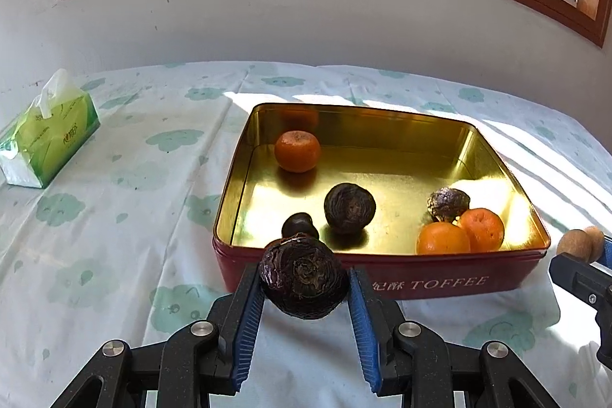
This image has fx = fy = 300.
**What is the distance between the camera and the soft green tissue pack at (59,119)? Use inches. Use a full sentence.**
In this image, the depth of the soft green tissue pack at (59,119) is roughly 10.4 in.

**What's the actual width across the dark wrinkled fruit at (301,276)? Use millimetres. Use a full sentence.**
The dark wrinkled fruit at (301,276) is approximately 34 mm in width.

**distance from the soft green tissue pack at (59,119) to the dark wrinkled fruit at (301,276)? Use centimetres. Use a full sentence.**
The distance from the soft green tissue pack at (59,119) to the dark wrinkled fruit at (301,276) is 35.6 cm.

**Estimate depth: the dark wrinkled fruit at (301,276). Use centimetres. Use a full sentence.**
The z-distance from the camera to the dark wrinkled fruit at (301,276) is 10.6 cm.

